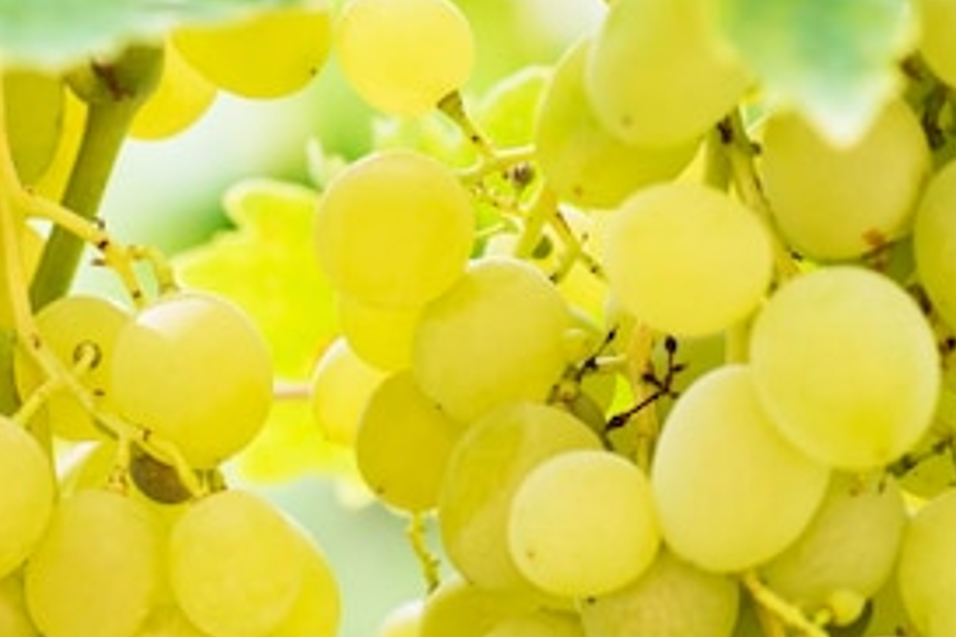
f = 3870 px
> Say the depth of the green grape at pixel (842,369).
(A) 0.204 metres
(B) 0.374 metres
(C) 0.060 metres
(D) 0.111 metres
B
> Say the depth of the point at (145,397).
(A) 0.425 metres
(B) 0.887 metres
A
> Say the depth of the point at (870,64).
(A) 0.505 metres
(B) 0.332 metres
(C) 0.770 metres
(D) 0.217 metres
B
